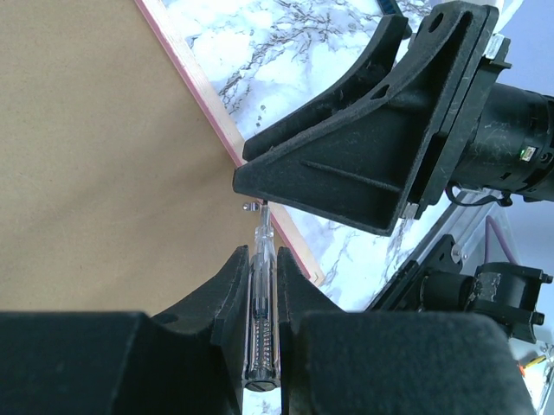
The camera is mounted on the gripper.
closest between the spot at x=489, y=131 and the spot at x=7, y=159: the spot at x=489, y=131
measured depth of the spot at x=142, y=265: 26.2 cm
the spot at x=197, y=273 depth estimate: 28.8 cm
3D dist the spot at x=197, y=273 to the spot at x=489, y=131: 23.1 cm
camera range to the spot at x=540, y=105: 17.0 cm
more distant of the spot at x=64, y=277 / the spot at x=351, y=216: the spot at x=64, y=277
3D distance between the spot at x=540, y=105 and the spot at x=7, y=159: 31.0 cm
